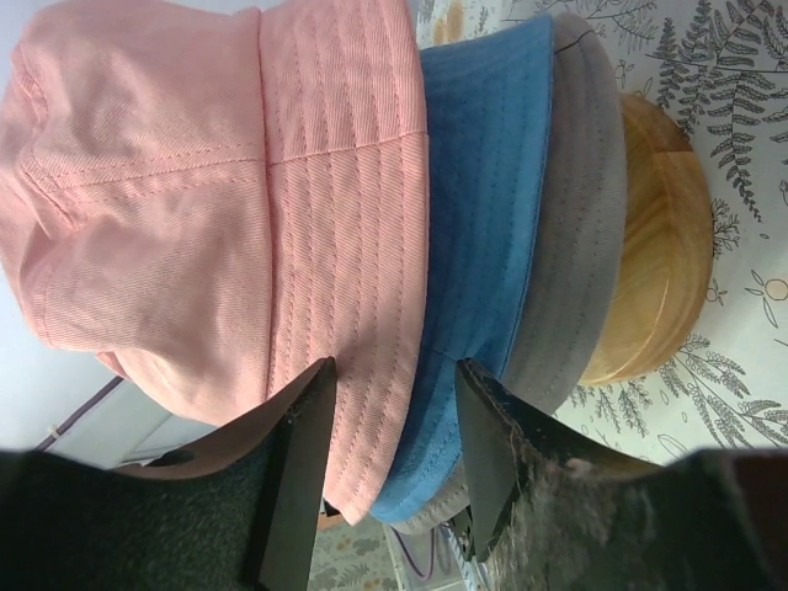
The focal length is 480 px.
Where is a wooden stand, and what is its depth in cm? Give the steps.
Location: (666, 264)
Edge pixels: (638, 376), (675, 125)
Span in the image = √((675 − 638)² + (376 − 125)²) = 254 px
Actual span ≈ 11.3 cm
Depth = focal length × actual span ÷ span in the image = 480 × 11.3 ÷ 254 = 21.4 cm
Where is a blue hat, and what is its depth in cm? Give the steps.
Location: (488, 85)
Edge pixels: (443, 481), (491, 34)
Span in the image = √((491 − 443)² + (481 − 34)²) = 450 px
Actual span ≈ 15.1 cm
Depth = focal length × actual span ÷ span in the image = 480 × 15.1 ÷ 450 = 16.1 cm
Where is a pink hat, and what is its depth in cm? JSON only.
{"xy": [214, 172], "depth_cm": 14.3}
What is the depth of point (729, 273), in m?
0.190
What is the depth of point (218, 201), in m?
0.144
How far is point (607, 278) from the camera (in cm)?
14.6
